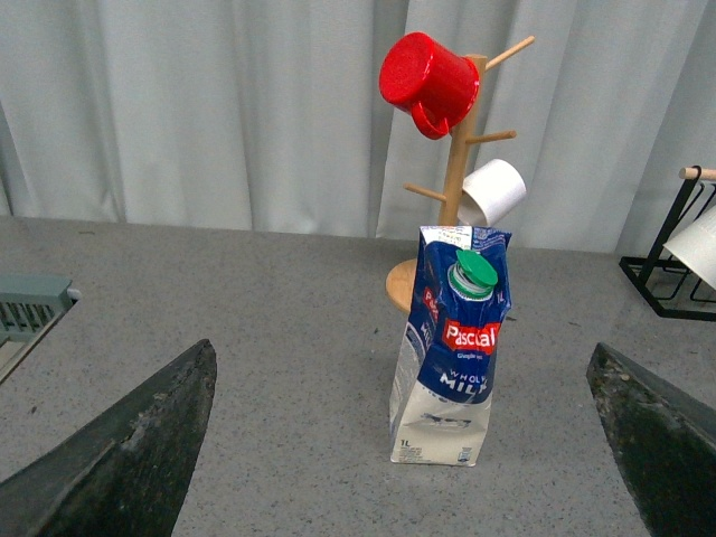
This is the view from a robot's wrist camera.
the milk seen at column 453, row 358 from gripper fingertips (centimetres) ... 20
